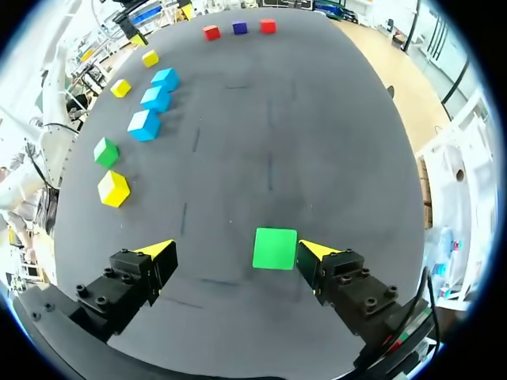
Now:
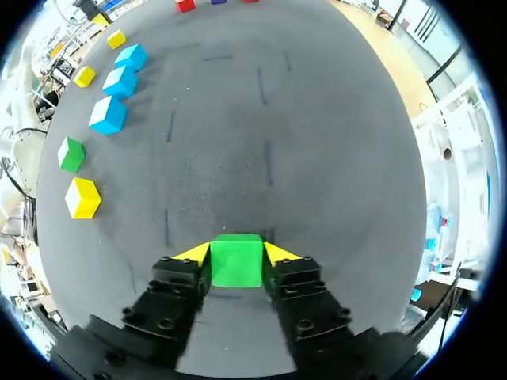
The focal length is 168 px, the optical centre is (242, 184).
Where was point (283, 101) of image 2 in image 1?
[288, 124]
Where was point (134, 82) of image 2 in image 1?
[167, 101]
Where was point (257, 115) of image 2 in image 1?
[265, 135]
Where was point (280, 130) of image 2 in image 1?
[282, 148]
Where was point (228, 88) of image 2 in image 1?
[244, 112]
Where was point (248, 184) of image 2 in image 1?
[253, 189]
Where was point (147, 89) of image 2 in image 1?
[178, 108]
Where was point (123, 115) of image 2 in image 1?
[157, 126]
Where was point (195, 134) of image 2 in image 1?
[215, 148]
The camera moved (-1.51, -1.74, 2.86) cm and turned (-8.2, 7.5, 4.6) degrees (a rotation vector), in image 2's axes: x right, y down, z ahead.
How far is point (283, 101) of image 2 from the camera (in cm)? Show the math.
In image 1: (288, 124)
Lens distortion: too large to triangulate
Depth ≈ 13.4 cm
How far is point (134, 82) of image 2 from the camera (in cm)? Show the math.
In image 1: (167, 101)
Lens distortion: too large to triangulate
Depth ≈ 14.2 cm
